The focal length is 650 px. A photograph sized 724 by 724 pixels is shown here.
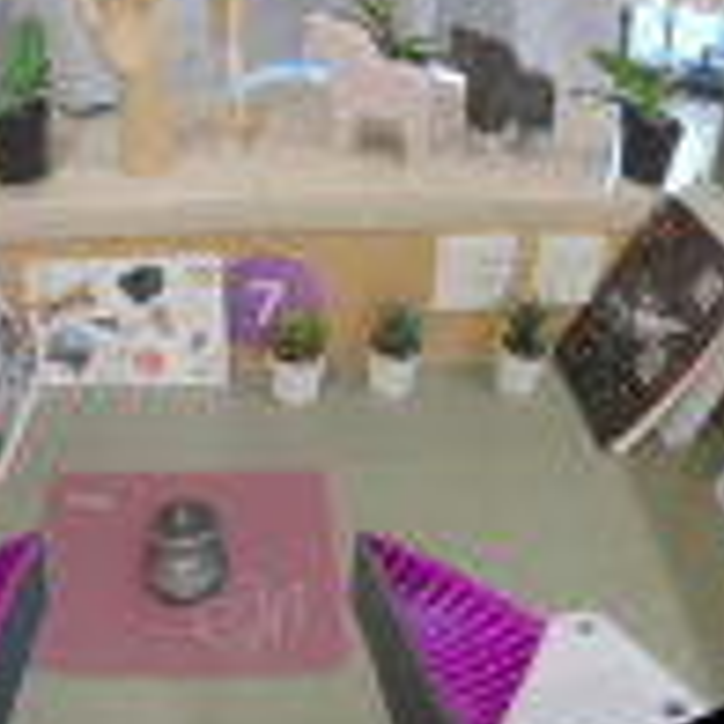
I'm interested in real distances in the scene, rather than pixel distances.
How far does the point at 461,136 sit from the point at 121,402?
0.520 metres

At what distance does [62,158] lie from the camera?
2.189 feet

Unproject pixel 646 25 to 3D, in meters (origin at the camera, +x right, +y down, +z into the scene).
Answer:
(0.656, -0.661, 1.136)

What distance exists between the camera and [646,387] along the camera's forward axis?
0.640 m

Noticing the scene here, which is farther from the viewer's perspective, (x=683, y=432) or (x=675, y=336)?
(x=683, y=432)

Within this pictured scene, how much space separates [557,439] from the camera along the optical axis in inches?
26.87

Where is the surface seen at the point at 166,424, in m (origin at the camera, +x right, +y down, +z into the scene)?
(-0.200, 0.067, 0.650)

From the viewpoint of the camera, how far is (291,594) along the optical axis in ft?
1.674

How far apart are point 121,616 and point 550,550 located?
37.9 cm

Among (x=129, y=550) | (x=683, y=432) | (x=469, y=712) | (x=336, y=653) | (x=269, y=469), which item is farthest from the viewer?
(x=683, y=432)

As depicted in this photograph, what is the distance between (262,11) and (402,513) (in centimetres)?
72.8

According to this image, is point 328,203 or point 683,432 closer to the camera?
point 328,203

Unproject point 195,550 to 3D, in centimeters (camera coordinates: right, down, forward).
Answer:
(-12.6, 15.4, 49.5)

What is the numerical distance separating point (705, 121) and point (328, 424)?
654mm

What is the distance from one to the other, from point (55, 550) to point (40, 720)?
0.543 feet

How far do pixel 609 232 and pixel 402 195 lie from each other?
0.859 feet

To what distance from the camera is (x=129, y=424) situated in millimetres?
643

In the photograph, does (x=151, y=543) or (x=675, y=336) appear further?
(x=675, y=336)

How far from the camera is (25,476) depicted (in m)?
0.569

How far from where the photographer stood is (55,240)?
59.2 cm

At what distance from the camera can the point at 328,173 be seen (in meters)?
0.655

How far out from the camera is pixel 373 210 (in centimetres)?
63.4

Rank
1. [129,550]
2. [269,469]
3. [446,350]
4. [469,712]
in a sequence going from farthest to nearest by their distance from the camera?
[446,350], [269,469], [129,550], [469,712]
